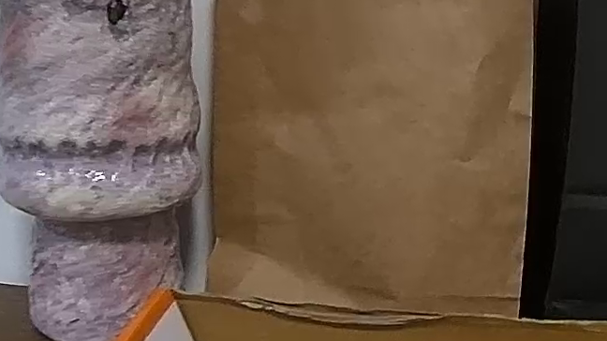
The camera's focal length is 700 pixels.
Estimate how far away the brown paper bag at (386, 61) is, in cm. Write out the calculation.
Actual size ≈ 20.4 cm
Edge pixels: (214, 57), (531, 66)
Size in pixels = √((531 - 214)² + (66 - 57)²) = 317 px
Depth = focal length × actual size / size in pixels = 700 × 20.4 / 317 = 45.0 cm
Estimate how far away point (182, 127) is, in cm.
42.2
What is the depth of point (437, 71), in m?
0.40
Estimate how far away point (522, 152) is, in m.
0.40
